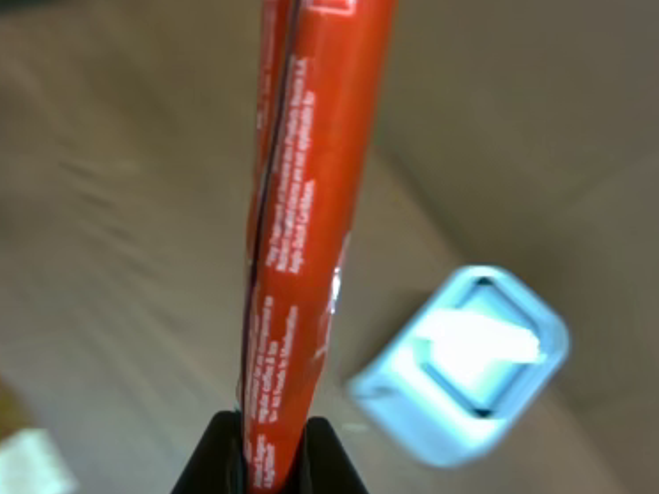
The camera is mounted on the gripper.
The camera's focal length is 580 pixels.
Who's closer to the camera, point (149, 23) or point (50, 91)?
point (50, 91)

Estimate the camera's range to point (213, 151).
19.4 inches

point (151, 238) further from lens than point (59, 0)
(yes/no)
no

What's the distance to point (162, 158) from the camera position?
18.5 inches

